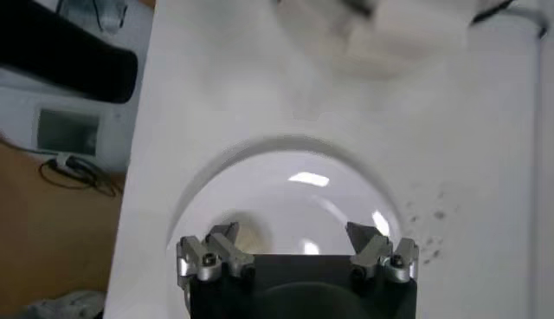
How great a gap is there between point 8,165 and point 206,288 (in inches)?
53.54

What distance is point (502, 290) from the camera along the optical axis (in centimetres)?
43.1

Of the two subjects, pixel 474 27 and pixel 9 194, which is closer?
pixel 474 27

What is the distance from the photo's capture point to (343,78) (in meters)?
0.422

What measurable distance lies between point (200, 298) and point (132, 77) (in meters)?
0.966

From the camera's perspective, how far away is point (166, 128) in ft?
1.264

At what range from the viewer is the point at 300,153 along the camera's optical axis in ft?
1.250

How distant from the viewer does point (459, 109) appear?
0.442 meters

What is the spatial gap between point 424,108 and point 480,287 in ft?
0.919

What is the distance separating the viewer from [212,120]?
39.4 centimetres

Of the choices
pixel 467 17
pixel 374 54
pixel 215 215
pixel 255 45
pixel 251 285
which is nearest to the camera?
pixel 251 285

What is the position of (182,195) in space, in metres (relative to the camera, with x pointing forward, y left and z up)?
(0.381, 0.130, -0.043)

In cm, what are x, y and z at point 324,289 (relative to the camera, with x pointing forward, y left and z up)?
(13.7, -2.1, -6.0)

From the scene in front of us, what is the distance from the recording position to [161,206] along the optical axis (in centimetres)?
37.6

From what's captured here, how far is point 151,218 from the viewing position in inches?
14.70

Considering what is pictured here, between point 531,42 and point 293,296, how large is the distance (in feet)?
1.930

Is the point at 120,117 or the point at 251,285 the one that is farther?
the point at 120,117

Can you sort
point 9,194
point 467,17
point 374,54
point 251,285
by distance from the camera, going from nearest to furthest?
point 251,285, point 467,17, point 374,54, point 9,194

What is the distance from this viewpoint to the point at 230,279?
14.6cm

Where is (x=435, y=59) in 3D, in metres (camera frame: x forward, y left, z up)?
(0.444, -0.242, 0.161)

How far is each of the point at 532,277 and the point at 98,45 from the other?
110.2cm

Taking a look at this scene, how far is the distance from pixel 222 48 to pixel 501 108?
1.453 feet

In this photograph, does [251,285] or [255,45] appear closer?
[251,285]
